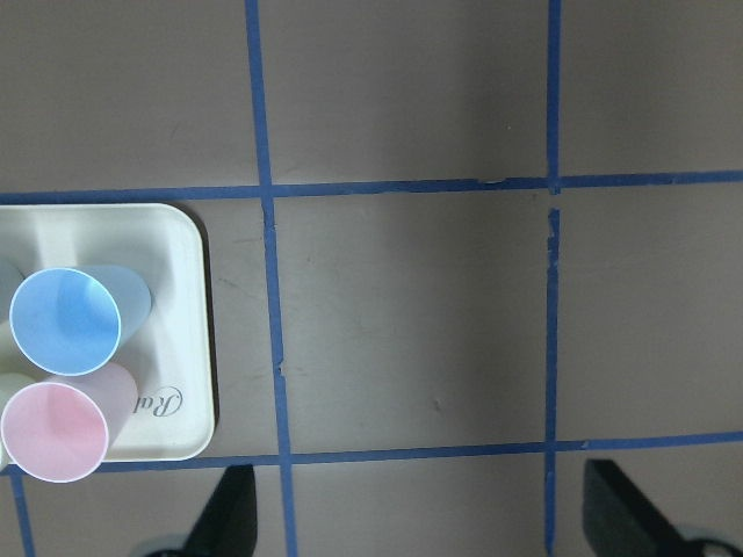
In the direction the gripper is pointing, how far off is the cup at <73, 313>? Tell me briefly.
About 274 millimetres along the axis.
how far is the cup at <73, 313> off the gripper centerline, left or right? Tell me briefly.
That's 258 millimetres left.
